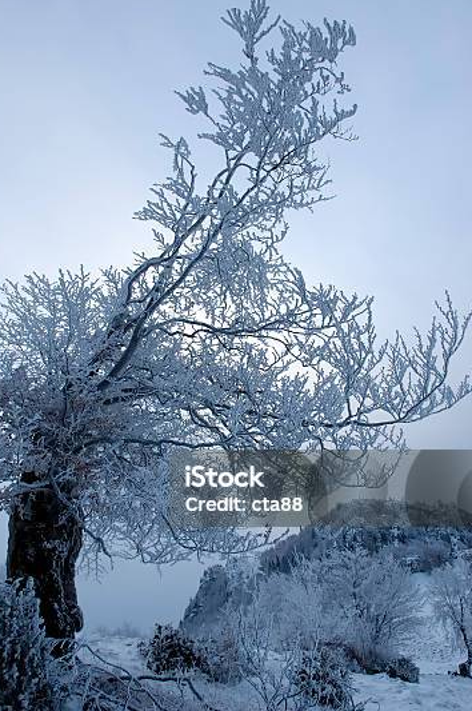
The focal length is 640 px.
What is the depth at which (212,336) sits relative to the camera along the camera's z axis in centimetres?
995

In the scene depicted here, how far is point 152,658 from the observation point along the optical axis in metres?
13.4

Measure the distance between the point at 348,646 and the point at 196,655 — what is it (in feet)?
20.3

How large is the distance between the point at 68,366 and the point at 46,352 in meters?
0.51

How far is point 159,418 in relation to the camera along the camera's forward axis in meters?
9.27

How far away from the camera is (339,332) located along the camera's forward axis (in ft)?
25.8

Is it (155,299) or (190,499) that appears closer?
(155,299)

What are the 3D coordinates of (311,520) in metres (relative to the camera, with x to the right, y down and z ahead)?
(1.18, 2.58, 9.99)

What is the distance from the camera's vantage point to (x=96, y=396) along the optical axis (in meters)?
8.32

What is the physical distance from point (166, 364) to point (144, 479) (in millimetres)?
1811

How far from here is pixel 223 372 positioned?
964cm

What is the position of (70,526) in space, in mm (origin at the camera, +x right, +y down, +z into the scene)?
(-2377, 2442, 9125)

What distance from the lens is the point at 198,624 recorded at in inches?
812

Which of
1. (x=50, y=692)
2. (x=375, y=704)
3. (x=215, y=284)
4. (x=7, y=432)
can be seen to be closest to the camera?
(x=50, y=692)

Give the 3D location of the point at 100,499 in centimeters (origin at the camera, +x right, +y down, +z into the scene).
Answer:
(-204, 217, 962)

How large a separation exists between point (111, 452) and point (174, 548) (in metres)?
1.84

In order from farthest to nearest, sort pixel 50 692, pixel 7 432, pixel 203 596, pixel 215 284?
pixel 203 596 → pixel 215 284 → pixel 7 432 → pixel 50 692

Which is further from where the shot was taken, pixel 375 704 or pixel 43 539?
pixel 375 704

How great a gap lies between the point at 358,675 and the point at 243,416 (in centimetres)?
1122

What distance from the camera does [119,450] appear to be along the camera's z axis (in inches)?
363

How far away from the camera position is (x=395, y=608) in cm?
1946

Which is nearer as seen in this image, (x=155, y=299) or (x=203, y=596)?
(x=155, y=299)

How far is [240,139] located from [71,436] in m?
4.24
